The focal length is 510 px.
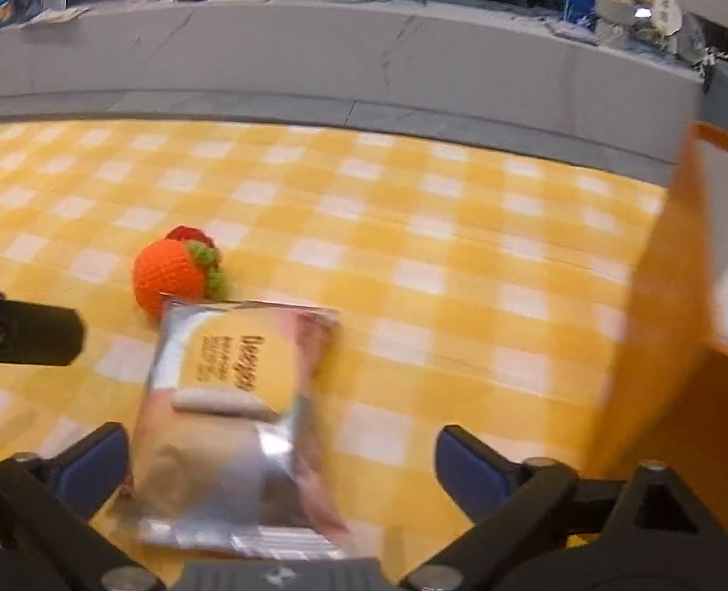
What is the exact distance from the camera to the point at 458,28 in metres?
1.348

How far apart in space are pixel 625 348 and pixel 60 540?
26.7 centimetres

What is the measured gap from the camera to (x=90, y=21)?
4.679 ft

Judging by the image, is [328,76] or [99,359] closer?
[99,359]

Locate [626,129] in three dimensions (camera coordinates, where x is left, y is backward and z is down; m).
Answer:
(-0.842, -1.439, -0.513)

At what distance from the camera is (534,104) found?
1.457 m

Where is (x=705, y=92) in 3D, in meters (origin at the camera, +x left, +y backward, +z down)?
(-1.071, -1.259, -0.608)

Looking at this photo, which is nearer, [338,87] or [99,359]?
[99,359]

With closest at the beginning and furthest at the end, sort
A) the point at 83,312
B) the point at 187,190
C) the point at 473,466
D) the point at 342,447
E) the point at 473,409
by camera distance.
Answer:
the point at 473,466
the point at 342,447
the point at 473,409
the point at 83,312
the point at 187,190

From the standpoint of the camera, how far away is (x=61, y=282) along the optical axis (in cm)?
27.5

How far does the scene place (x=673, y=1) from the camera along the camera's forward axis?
1.293 m

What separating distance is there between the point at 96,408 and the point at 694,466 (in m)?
0.246

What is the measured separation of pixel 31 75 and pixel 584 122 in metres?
1.967

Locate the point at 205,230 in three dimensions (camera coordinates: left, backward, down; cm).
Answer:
(10.0, -32.2, -4.2)

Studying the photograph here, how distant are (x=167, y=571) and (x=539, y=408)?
0.587ft

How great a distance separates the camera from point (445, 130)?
1.443m

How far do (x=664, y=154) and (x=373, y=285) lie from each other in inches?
62.77

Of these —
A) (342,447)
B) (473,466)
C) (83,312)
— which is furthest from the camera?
(83,312)

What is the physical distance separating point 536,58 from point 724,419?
4.880 ft

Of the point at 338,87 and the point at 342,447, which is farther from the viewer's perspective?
the point at 338,87

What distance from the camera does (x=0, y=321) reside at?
0.110m

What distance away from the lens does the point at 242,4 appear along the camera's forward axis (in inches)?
54.03

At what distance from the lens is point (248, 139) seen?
420 mm
